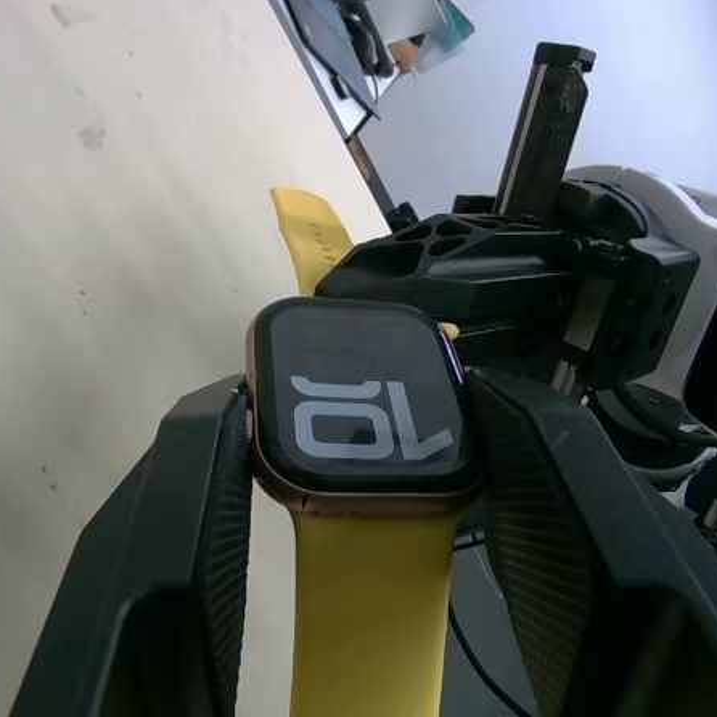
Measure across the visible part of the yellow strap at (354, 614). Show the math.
True span ≈ 2.2 cm
Opposite edges: (297, 614), (446, 616)
Apparent span = √((446 - 297)² + (616 - 614)²) = 149 px
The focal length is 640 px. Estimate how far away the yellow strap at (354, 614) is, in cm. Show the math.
Depth = focal length × true span / apparent span = 640 × 2.2 / 149 = 9.4 cm
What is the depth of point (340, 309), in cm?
11.2
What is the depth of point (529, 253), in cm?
14.8
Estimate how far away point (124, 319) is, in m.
0.21
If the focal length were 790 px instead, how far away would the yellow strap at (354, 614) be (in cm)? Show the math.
Depth = focal length × true span / apparent span = 790 × 2.2 / 149 = 11.7 cm
